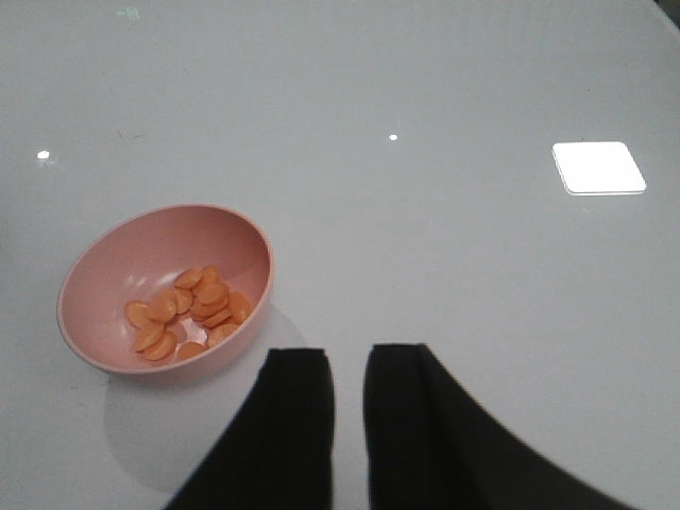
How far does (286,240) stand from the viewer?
430 mm

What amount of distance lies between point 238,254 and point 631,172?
345mm

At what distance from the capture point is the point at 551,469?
0.073 metres

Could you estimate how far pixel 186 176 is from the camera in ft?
1.624

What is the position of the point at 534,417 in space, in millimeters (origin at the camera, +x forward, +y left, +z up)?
(319, -120, -105)

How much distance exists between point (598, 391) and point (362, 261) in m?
0.181

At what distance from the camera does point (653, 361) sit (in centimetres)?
33.9

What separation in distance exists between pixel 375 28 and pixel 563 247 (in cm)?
40.3

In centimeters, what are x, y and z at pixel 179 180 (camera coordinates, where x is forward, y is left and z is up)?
(49.2, 14.8, 5.9)

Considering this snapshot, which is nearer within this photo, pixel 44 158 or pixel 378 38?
pixel 44 158

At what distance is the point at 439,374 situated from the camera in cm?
9.8

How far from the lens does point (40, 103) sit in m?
0.600

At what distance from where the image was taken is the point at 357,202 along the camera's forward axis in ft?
1.498

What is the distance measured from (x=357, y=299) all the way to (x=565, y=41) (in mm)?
439

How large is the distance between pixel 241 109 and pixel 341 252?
0.237 metres

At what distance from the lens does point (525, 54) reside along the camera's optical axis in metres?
0.603

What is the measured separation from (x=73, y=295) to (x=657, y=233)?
42.6 cm

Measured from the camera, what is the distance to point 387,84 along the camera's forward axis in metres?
0.582

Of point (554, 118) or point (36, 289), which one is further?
point (554, 118)

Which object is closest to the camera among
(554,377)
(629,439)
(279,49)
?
(629,439)

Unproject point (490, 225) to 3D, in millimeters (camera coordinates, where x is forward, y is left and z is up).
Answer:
(428, -125, 14)

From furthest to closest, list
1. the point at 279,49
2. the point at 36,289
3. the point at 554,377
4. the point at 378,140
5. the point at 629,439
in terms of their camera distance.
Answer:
1. the point at 279,49
2. the point at 378,140
3. the point at 36,289
4. the point at 554,377
5. the point at 629,439

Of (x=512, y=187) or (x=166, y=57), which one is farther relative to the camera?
(x=166, y=57)
